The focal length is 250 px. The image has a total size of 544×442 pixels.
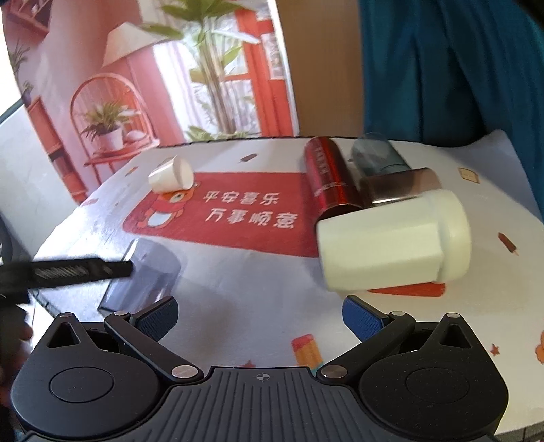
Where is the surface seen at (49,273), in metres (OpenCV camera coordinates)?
(-0.133, 0.023, 0.118)

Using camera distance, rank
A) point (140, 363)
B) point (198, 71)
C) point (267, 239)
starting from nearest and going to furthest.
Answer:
point (140, 363)
point (267, 239)
point (198, 71)

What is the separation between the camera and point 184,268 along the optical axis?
0.311 meters

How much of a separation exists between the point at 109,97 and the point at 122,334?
99.6cm

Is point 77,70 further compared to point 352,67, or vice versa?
point 77,70

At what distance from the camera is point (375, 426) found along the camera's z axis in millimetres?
36

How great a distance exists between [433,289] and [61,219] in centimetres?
210.4

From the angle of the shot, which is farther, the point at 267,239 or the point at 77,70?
the point at 77,70

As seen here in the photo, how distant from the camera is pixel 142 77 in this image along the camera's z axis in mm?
663

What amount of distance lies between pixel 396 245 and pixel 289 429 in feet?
0.602

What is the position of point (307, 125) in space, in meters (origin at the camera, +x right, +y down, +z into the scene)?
(0.136, -0.332, 0.696)

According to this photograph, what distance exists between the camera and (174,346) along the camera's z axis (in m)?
0.235

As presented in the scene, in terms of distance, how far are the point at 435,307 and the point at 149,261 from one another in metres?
0.356

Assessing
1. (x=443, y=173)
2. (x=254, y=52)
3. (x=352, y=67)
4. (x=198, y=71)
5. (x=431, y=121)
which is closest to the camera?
(x=443, y=173)

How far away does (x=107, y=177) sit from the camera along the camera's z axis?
1.007 m

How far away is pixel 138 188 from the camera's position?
0.510 meters

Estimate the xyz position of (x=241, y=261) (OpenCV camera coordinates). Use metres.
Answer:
(-0.023, 0.029, 0.301)

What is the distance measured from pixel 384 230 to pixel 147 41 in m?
0.854

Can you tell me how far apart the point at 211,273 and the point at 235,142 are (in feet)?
1.253

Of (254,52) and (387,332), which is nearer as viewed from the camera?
(387,332)

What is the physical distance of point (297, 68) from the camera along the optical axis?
1.890 ft

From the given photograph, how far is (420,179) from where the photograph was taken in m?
0.247

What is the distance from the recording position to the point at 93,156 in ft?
3.044
